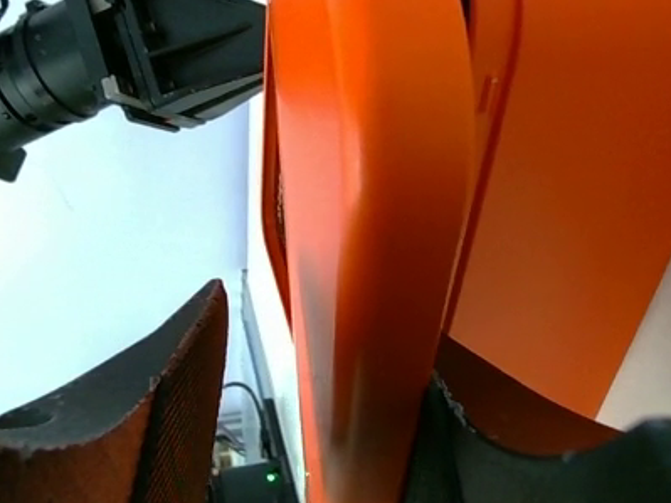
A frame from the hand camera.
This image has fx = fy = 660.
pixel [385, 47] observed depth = 0.067 m
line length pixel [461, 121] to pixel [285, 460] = 0.650 m
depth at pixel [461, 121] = 0.069 m
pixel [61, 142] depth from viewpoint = 0.728 m
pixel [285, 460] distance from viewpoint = 0.676 m
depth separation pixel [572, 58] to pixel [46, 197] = 0.655 m
